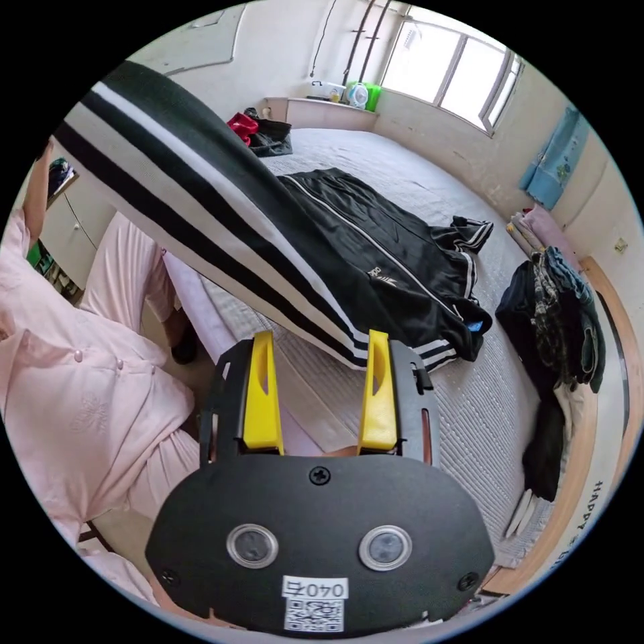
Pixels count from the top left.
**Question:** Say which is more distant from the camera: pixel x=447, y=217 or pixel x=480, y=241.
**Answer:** pixel x=447, y=217

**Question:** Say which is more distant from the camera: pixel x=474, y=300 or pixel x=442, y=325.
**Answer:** pixel x=474, y=300

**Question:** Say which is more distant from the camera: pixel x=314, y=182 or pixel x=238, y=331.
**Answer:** pixel x=314, y=182

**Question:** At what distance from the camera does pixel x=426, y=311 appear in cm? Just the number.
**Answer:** 30.7

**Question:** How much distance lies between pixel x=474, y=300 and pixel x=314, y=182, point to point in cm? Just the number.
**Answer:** 51.8

